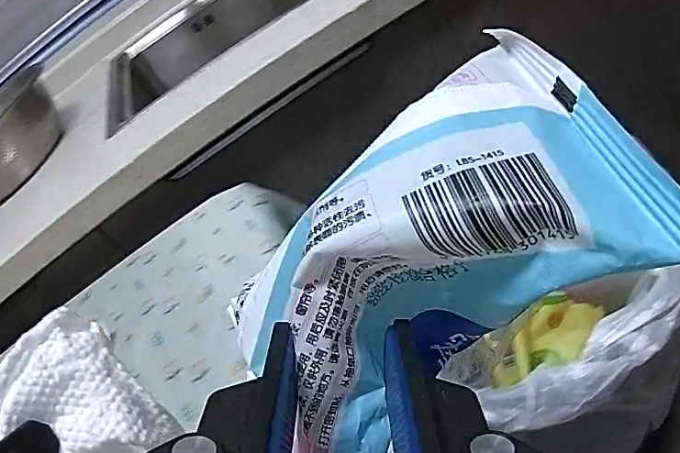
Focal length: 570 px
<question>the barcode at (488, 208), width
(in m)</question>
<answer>Approx. 0.017 metres</answer>
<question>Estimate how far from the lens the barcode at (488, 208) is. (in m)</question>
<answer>Approx. 0.102 metres</answer>
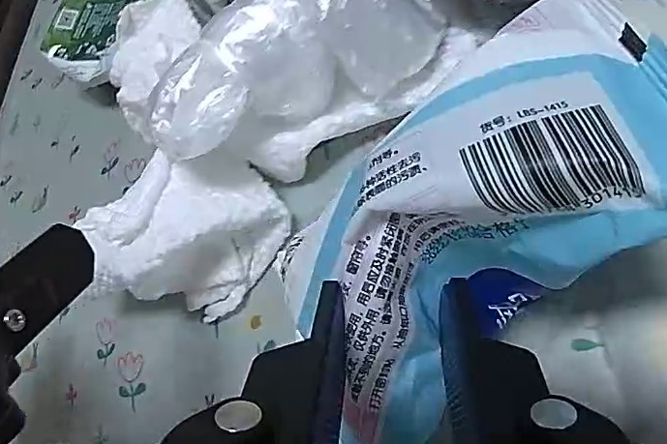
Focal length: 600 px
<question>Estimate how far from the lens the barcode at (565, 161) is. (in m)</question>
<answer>Approx. 0.098 metres</answer>
